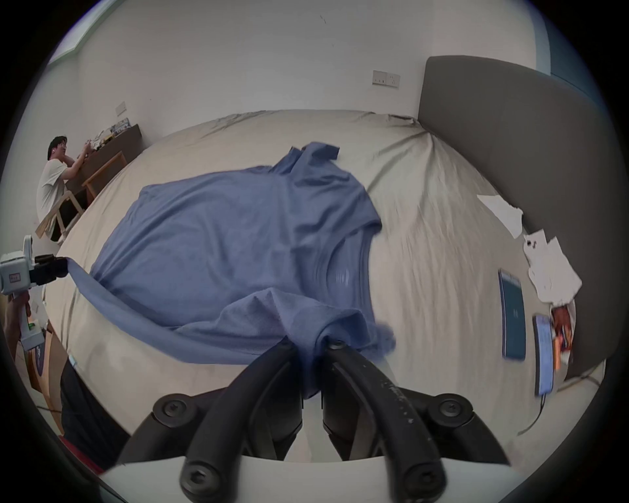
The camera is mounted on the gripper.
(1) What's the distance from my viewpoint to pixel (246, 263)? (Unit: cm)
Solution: ~25.6 centimeters.
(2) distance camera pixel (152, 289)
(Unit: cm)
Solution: ~22.7 centimeters.
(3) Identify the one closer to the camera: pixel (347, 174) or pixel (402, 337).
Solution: Pixel (402, 337).
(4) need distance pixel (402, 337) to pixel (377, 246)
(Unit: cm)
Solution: ~14.0 centimeters.
